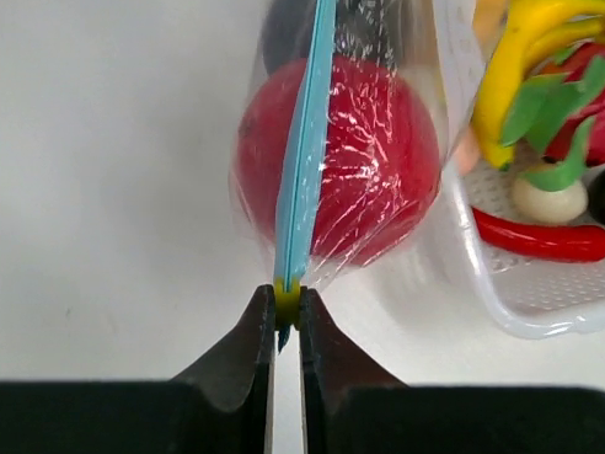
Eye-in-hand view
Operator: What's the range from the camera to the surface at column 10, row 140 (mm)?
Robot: 355
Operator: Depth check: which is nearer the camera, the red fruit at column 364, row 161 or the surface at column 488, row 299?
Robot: red fruit at column 364, row 161
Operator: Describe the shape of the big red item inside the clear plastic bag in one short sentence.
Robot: It is round.
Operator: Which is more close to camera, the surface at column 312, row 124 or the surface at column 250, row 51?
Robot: surface at column 312, row 124
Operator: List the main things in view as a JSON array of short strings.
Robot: ["clear plastic bag with a blue strip", "round red item", "white basket", "yellow banana-shaped item", "red chili-shaped item", "black gripper", "white surface"]
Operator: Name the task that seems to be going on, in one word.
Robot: Bagging
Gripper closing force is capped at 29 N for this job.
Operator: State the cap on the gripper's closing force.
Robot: 29 N
